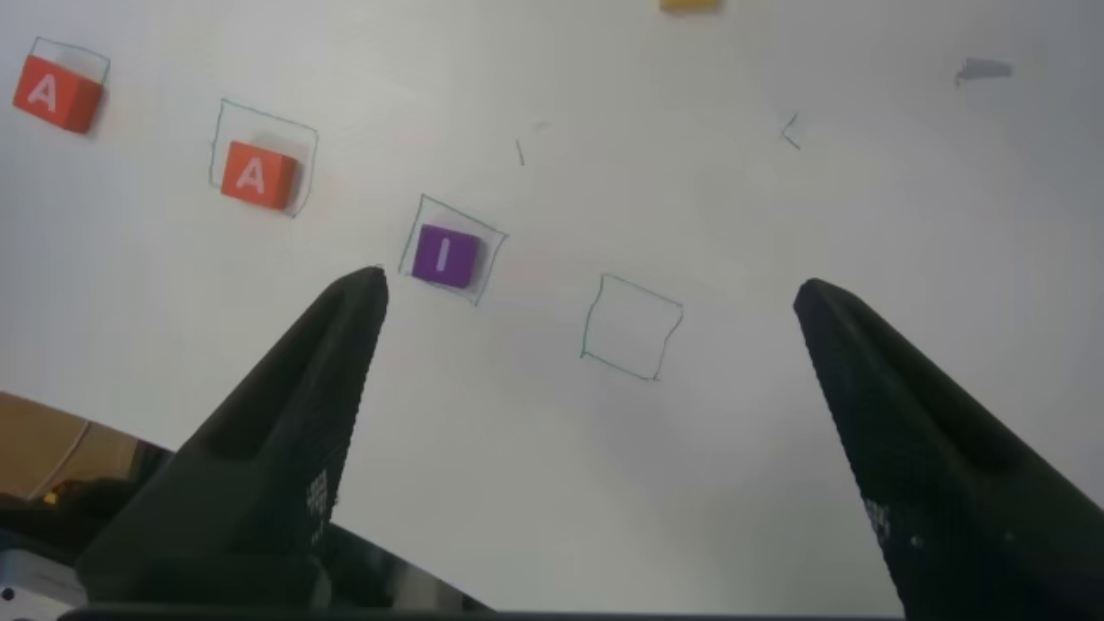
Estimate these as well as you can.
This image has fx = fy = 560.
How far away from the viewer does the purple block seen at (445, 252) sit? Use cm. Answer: The depth is 30.5 centimetres.
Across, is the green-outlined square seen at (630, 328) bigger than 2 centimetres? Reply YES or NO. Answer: YES
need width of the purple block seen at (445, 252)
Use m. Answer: Looks like 0.033 metres.
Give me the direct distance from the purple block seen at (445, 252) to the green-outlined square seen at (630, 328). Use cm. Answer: Around 11.2 centimetres, point to point.
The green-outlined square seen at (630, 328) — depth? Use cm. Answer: 32.3 centimetres.
